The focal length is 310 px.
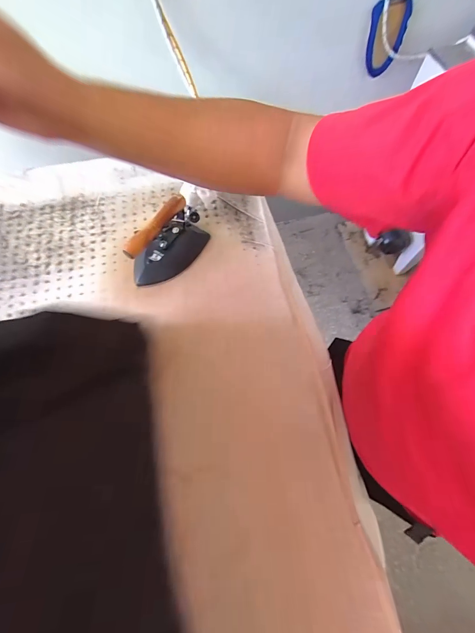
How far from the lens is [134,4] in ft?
2.291

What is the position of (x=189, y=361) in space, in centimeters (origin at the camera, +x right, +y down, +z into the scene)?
(-9.7, 9.1, 62.7)

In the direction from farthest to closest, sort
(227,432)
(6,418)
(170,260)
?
1. (170,260)
2. (227,432)
3. (6,418)

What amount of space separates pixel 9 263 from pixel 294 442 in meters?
0.730

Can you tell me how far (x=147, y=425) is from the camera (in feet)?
1.924

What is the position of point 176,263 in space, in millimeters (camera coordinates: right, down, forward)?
(-137, -119, 681)

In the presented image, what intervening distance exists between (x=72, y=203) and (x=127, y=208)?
14.1 centimetres

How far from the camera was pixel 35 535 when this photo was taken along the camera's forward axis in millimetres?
453

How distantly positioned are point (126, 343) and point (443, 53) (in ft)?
4.197

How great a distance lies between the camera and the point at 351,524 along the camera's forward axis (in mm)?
507

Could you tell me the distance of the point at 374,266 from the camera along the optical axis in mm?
1551

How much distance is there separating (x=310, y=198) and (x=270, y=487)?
48.5 centimetres

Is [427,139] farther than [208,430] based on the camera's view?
No

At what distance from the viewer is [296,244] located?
1.577 meters

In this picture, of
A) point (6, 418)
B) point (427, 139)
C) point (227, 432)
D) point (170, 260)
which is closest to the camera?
point (427, 139)

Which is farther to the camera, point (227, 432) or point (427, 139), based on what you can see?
point (227, 432)

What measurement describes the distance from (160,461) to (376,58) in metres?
1.304

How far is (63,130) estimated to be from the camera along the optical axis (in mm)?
274

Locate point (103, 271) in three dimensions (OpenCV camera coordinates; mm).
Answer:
(-300, -103, 685)

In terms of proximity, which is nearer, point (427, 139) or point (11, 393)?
point (427, 139)

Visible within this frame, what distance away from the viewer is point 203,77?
117.7 centimetres

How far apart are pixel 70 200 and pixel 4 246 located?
0.184 metres

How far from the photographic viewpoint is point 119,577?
451mm
